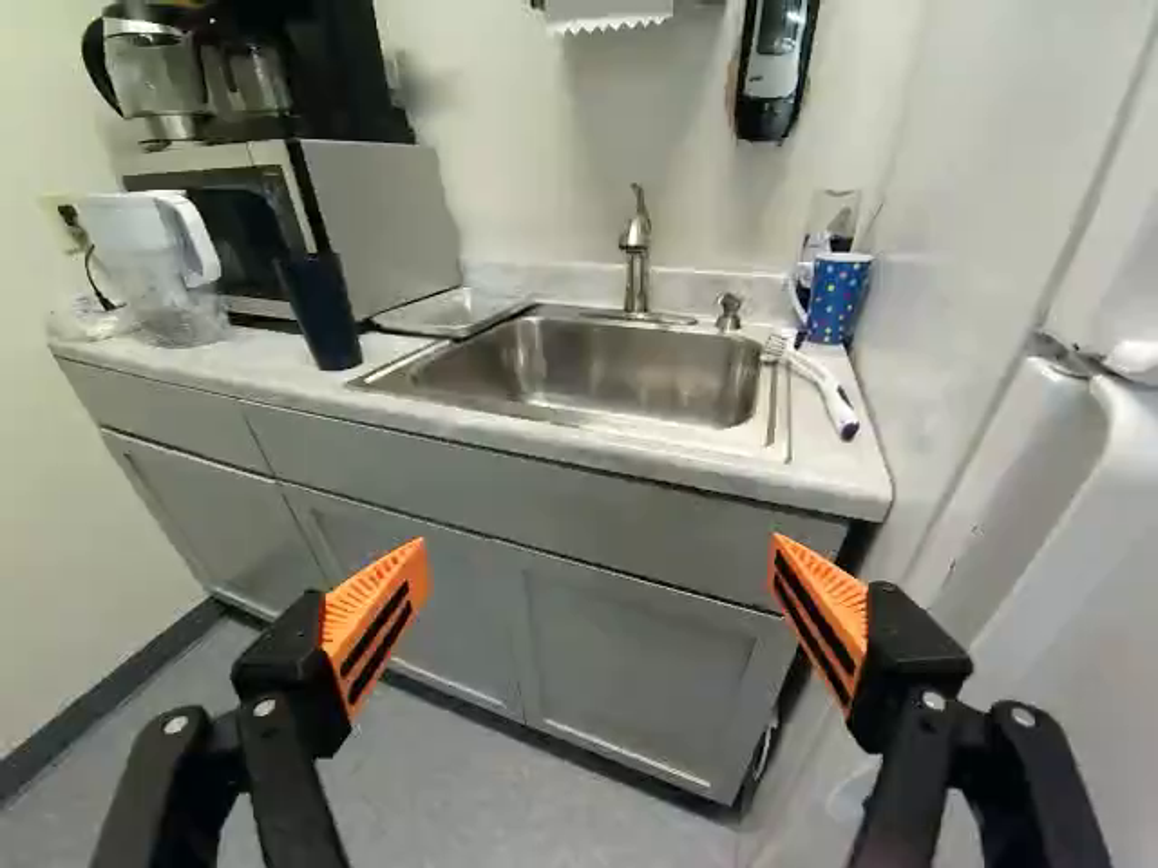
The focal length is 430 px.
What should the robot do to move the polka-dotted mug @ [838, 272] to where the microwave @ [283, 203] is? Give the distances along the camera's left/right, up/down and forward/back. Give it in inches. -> left by 35.8 inches; up by 4.9 inches; forward by 0.7 inches
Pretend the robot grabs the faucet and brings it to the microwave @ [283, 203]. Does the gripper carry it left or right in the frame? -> left
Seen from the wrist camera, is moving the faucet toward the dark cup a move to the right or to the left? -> left
